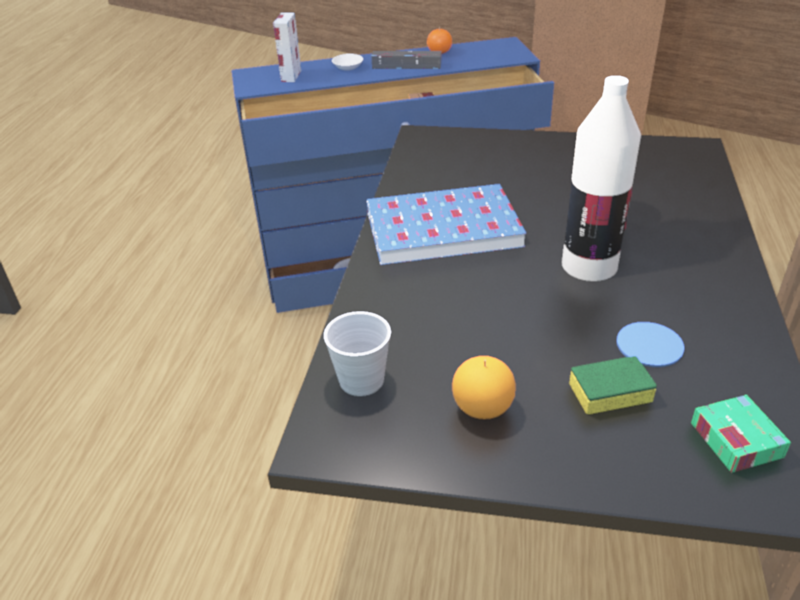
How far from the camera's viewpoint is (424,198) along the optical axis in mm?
1358

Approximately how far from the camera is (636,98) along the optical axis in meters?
2.979

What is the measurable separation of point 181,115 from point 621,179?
3.176m

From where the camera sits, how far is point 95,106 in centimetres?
394.7

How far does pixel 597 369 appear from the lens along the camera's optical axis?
3.260 feet

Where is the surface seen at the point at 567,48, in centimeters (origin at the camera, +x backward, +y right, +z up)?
(-290.5, 64.5, 96.9)

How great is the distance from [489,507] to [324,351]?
13.37 inches

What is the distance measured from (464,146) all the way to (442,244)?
40.1 centimetres

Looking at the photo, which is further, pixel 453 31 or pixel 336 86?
pixel 453 31

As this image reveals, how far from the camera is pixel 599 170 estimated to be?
42.37 inches

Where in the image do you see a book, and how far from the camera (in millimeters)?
(443, 224), 1288 millimeters

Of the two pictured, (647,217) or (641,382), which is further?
(647,217)

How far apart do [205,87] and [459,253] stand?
3.241m

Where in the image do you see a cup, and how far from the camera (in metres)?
(357,340), 1.036 metres

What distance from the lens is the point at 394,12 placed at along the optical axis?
4.099m

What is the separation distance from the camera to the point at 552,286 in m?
1.186

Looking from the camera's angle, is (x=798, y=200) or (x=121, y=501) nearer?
(x=121, y=501)

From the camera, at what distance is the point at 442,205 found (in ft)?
4.385

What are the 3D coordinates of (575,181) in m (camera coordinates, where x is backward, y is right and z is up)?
(-1.120, 0.261, 0.176)
